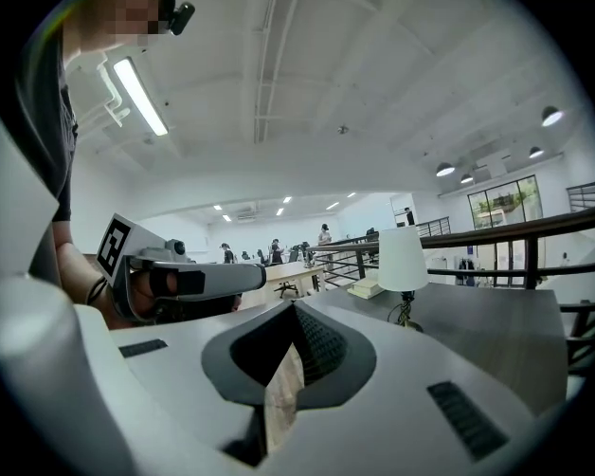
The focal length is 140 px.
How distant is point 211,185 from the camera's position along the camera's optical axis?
2.53m

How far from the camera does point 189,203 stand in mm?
2426

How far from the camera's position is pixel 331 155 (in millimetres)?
3129

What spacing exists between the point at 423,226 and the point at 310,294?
494.3 cm

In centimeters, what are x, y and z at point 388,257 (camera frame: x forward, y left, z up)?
(37.0, -26.2, -5.7)

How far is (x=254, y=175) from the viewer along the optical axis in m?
2.73

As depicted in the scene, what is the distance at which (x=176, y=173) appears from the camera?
2345 millimetres

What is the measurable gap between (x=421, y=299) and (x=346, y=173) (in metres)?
3.32

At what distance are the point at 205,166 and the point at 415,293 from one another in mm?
3639

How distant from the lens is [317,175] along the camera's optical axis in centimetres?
306.7

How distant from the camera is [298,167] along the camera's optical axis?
295.3 centimetres

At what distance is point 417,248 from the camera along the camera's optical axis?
1.084ft

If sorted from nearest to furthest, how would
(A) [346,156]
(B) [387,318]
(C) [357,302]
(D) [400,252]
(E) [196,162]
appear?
(D) [400,252] < (B) [387,318] < (C) [357,302] < (E) [196,162] < (A) [346,156]

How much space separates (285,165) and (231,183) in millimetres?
1193

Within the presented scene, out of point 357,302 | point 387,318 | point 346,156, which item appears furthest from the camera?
point 346,156

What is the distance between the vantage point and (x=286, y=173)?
2892mm

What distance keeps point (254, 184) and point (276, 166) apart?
61.4cm

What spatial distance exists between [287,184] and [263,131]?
1219mm

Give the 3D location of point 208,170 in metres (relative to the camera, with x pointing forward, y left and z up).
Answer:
(2.510, 1.822, 1.388)

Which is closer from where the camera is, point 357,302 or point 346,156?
point 357,302

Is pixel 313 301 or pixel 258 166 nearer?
pixel 313 301

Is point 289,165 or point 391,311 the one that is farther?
point 289,165

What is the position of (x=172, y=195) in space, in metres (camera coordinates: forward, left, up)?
(2.344, 2.570, 0.860)
